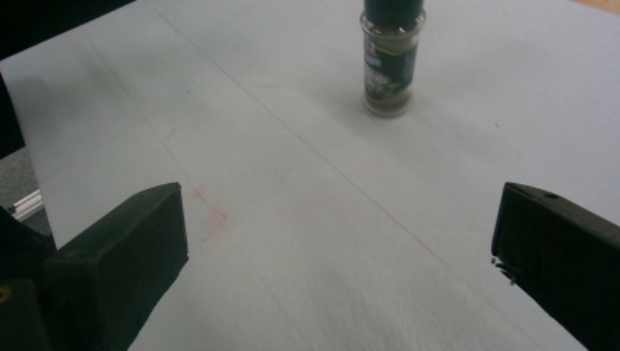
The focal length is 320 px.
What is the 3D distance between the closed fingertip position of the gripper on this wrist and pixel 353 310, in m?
0.106

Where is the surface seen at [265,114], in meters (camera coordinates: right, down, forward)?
(-0.040, -0.054, 0.287)

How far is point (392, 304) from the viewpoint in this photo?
7.30 inches

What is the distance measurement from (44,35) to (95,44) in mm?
102

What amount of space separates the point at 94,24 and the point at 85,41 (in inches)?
1.46

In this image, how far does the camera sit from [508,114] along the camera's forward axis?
9.79 inches

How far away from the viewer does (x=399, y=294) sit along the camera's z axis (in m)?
0.188

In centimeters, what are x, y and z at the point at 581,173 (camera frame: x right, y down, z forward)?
(18.4, -0.1, 21.4)

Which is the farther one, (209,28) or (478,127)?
(209,28)

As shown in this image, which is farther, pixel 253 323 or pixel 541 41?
pixel 541 41

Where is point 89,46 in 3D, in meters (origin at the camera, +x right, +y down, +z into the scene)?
(-0.275, -0.162, 0.395)

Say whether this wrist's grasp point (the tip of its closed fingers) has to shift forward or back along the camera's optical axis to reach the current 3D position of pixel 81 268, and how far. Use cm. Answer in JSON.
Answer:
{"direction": "back", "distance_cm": 5.7}

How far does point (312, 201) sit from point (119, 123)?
0.214 m

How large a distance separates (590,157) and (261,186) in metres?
0.234

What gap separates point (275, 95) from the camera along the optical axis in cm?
29.9

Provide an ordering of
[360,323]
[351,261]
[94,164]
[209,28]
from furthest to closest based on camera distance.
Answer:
1. [209,28]
2. [94,164]
3. [351,261]
4. [360,323]

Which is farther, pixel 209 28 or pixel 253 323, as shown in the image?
pixel 209 28

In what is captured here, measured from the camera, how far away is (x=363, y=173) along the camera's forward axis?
0.238 m

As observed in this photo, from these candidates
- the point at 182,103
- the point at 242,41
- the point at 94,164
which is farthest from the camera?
the point at 242,41

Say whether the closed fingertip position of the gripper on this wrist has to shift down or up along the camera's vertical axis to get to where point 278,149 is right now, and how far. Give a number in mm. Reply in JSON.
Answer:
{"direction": "up", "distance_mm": 27}

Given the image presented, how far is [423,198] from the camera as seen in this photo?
0.722ft

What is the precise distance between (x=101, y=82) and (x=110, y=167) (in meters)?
0.132

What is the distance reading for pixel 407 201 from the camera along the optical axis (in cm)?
22.1

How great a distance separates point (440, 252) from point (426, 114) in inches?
4.60

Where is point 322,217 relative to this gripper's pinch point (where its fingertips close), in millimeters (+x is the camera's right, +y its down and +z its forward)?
(0, 23, 111)

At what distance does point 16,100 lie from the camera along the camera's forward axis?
350mm

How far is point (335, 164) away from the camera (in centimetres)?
24.6
